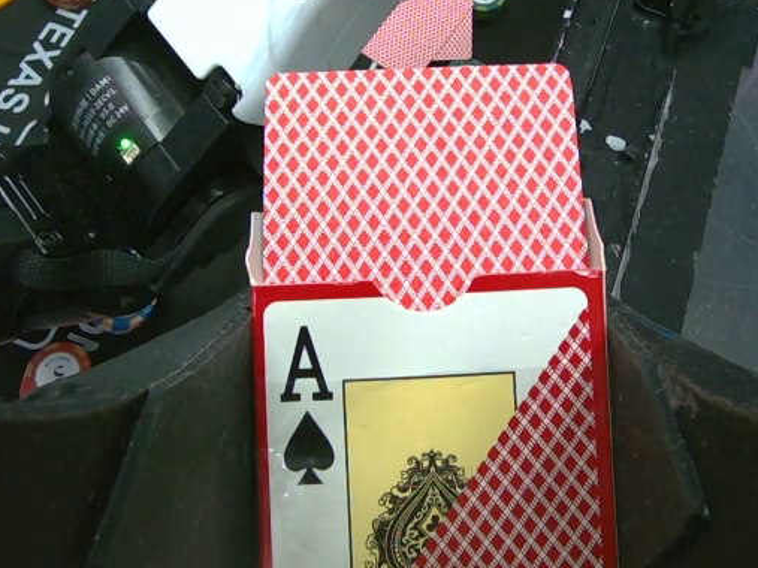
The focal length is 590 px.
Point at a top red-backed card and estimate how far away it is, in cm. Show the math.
Pixel: (414, 183)
Opposite edges: (265, 194), (580, 183)
Apparent span = sqrt((580 - 265)^2 + (194 - 183)^2) = 315 px
Physical span ≈ 6.1 cm
Distance = focal length * physical span / apparent span = 590 * 6.1 / 315 = 11.4 cm
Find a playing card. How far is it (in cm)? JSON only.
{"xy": [482, 352], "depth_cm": 9.3}
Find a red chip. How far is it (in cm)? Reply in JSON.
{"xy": [63, 359], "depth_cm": 37.2}
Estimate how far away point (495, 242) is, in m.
0.111
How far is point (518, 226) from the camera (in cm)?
11.2
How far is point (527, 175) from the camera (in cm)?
11.5
